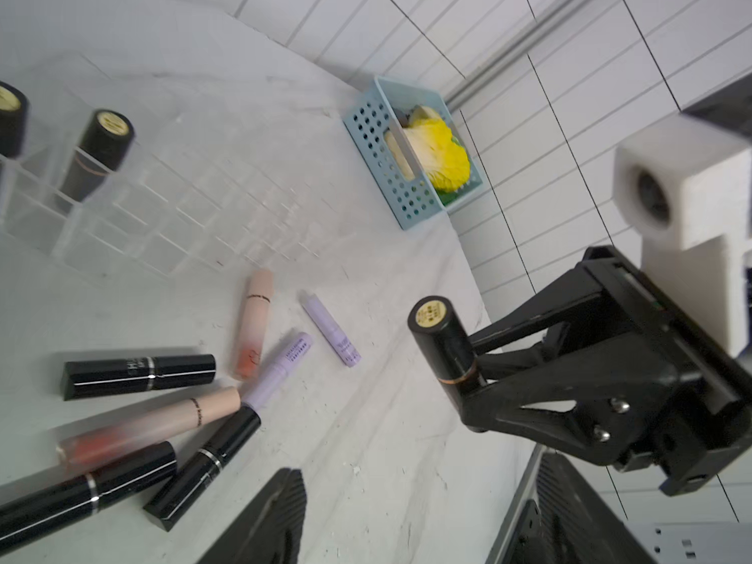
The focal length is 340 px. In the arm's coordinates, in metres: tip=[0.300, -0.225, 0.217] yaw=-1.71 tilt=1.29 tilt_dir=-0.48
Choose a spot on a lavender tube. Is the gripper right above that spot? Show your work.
Lavender tube: at (312, 304)
Going straight down, the gripper lands at: (143, 527)
Error right in the picture ≈ 0.074 m
Error up in the picture ≈ 0.179 m
Picture right, in the arm's axes = (cos(yaw), sin(yaw)) = (cos(-1.71), sin(-1.71)) = (-0.139, -0.990)
Picture up, in the arm's axes = (-sin(yaw), cos(yaw)) = (0.990, -0.139)
Move = error right · picture right + error up · picture up = 0.074 · (-0.139, -0.990) + 0.179 · (0.990, -0.139) = (0.167, -0.098) m
Goal = tip + move = (0.300, -0.225) + (0.167, -0.098) = (0.467, -0.323) m
Distance to move = √(0.167² + (-0.098)²) = 0.194 m
Lined up (within 0.02 m)? 0.194 ≥ 0.02, so no
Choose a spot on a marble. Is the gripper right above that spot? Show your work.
Marble: at (409, 482)
Going straight down, the gripper lands at: (143, 527)
Error right in the picture ≈ 0.246 m
Error up in the picture ≈ 0.054 m
Picture right, in the arm's axes = (cos(yaw), sin(yaw)) = (cos(-1.71), sin(-1.71)) = (-0.139, -0.990)
Picture up, in the arm's axes = (-sin(yaw), cos(yaw)) = (0.990, -0.139)
Move = error right · picture right + error up · picture up = 0.246 · (-0.139, -0.990) + 0.054 · (0.990, -0.139) = (0.019, -0.251) m
Goal = tip + move = (0.300, -0.225) + (0.019, -0.251) = (0.319, -0.476) m
Distance to move = √(0.019² + (-0.251)²) = 0.252 m
Lined up (within 0.02 m)? 0.252 ≥ 0.02, so no
